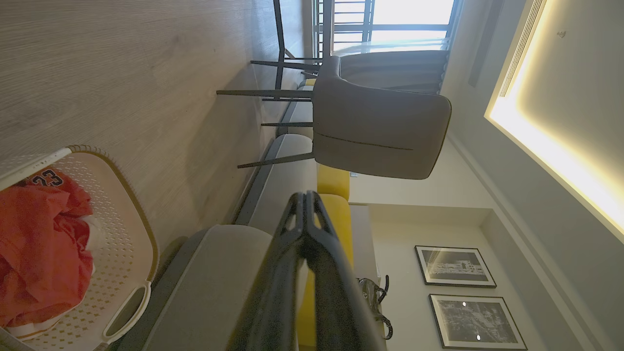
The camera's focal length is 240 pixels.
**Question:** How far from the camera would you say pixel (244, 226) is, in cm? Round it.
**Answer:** The camera is 79 cm from pixel (244, 226).

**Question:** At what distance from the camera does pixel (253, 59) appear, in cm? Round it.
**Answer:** 145 cm or so.

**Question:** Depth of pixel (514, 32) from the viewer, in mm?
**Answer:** Maybe 2656 mm.

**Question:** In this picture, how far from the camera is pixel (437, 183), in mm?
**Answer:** Roughly 3180 mm.

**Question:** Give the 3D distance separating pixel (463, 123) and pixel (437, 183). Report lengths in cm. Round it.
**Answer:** Around 133 cm.

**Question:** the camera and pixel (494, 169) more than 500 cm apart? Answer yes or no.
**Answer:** no

